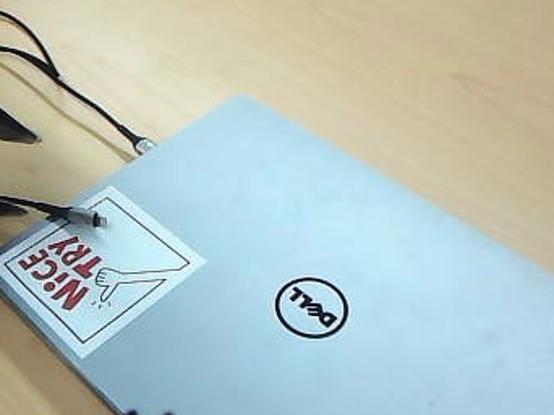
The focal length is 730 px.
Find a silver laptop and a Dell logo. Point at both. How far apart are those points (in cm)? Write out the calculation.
Silver laptop: at (376, 378), depth ≈ 37.6 cm
Dell logo: at (311, 305), depth ≈ 40.9 cm
Offset in the image plane ≈ 4.2 cm
Depth offset = 40.9 - 37.6 = 3.3 cm
Straight-line distance = √(offset in the image plane² + depth offset²) = √(4.2² + 3.3²) = 5.3 cm
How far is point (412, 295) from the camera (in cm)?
41.4
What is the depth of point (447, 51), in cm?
62.7
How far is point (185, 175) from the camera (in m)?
0.483
